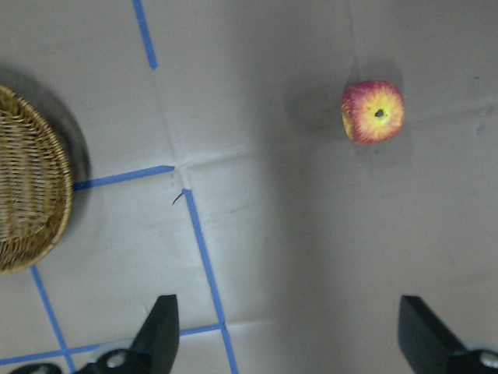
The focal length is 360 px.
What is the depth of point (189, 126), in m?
0.44
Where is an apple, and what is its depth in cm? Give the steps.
Location: (372, 107)
Opposite edges: (371, 80), (374, 142)
Span in the image = sqrt((374 - 371)^2 + (142 - 80)^2) = 62 px
Actual span ≈ 6.5 cm
Distance from the camera = focal length * actual span / span in the image = 360 * 6.5 / 62 = 37.7 cm
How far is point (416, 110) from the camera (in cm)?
43.5
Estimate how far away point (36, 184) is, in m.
0.46
